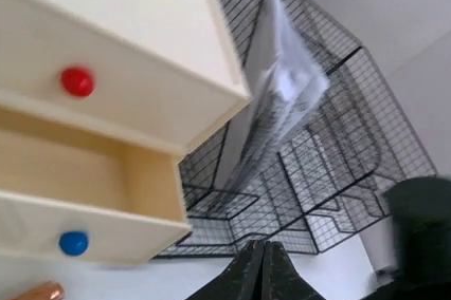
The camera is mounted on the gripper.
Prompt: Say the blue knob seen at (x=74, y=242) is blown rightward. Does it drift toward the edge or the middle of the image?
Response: the middle

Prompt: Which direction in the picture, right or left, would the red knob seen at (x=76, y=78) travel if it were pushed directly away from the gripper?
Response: left

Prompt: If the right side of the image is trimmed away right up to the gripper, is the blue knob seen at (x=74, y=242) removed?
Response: no

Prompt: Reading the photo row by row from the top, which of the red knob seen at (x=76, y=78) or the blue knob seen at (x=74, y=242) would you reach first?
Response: the red knob

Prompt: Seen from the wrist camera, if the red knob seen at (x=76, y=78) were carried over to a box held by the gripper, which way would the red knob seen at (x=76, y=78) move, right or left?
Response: right

